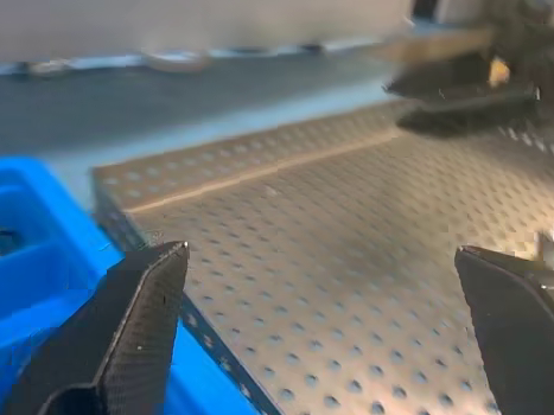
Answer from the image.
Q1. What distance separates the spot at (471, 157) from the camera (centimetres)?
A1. 44.3 cm

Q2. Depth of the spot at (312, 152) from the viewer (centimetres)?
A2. 41.6 cm

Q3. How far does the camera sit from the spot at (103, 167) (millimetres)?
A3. 314 mm

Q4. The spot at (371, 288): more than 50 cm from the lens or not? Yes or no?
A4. No

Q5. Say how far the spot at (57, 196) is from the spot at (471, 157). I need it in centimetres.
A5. 36.3 cm

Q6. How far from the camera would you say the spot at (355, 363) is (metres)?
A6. 0.230 m

